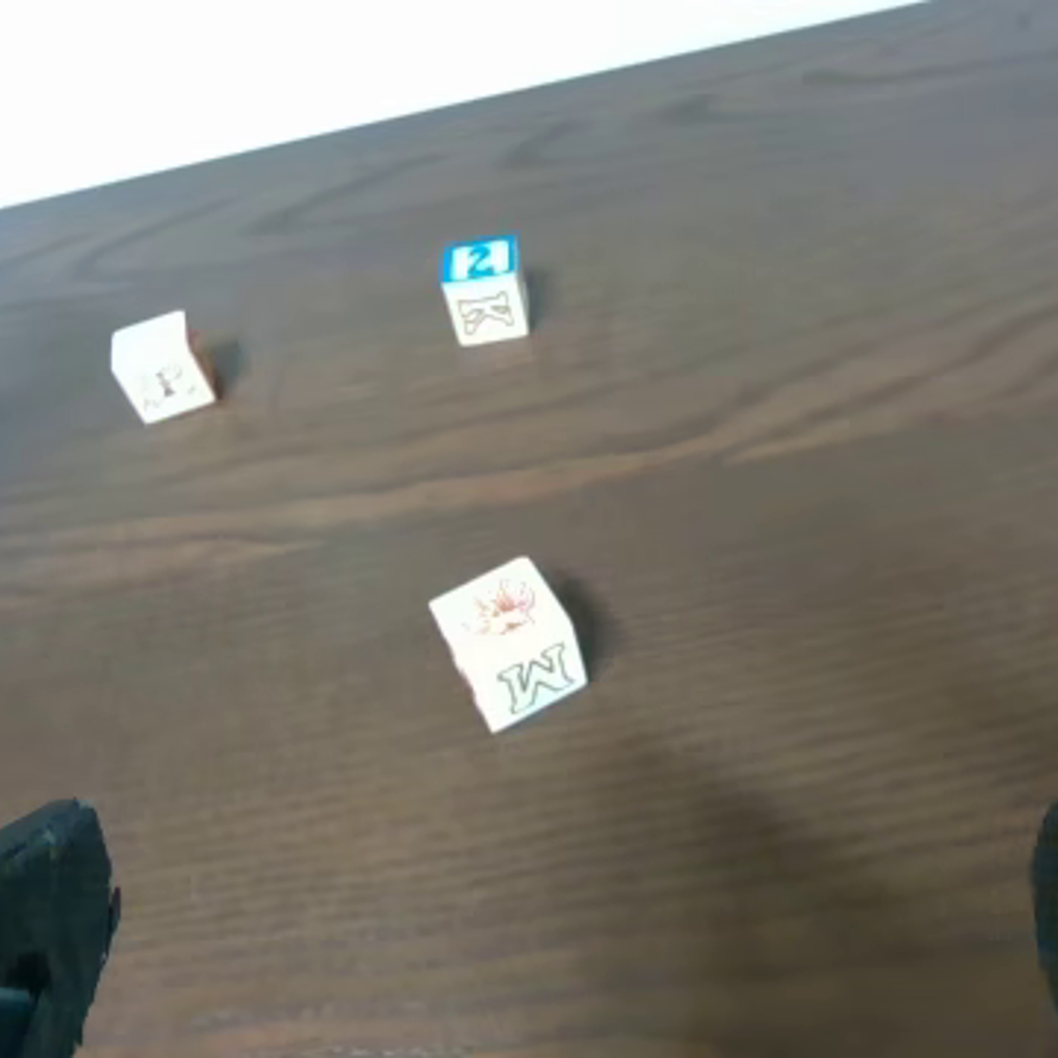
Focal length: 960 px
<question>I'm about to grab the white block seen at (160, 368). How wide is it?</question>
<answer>3.4 cm.</answer>
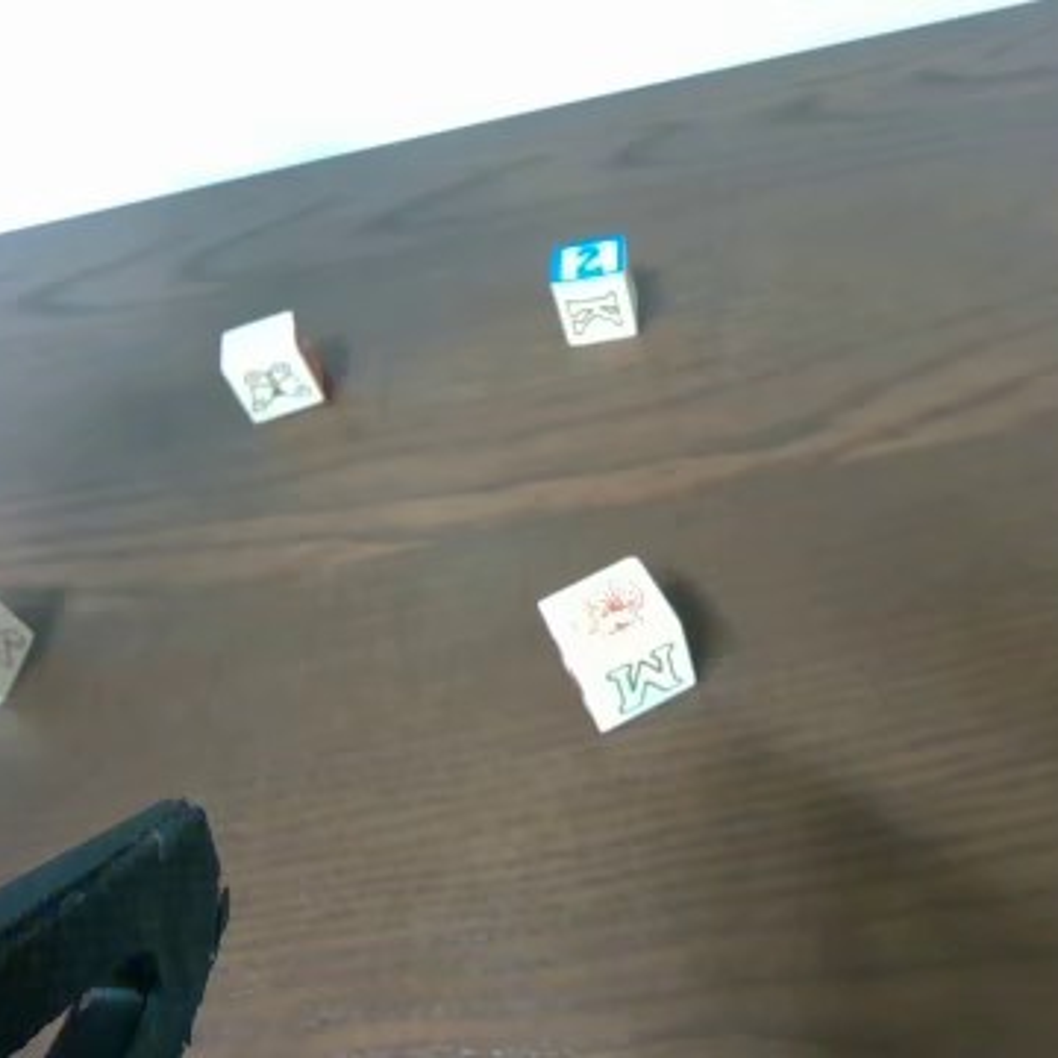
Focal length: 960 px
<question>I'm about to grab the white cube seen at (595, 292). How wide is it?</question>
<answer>3.1 cm.</answer>
